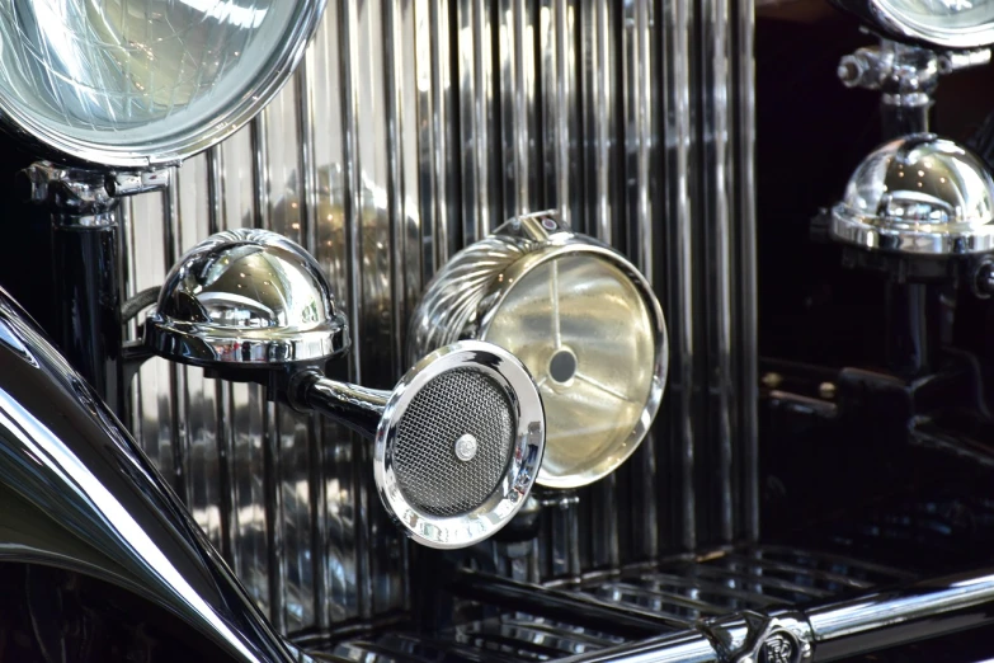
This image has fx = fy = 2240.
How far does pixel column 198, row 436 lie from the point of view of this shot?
Around 183 cm
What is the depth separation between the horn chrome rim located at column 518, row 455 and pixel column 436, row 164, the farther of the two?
Around 30 cm
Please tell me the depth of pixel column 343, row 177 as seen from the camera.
Around 188 cm
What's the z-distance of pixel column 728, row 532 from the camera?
Around 212 cm
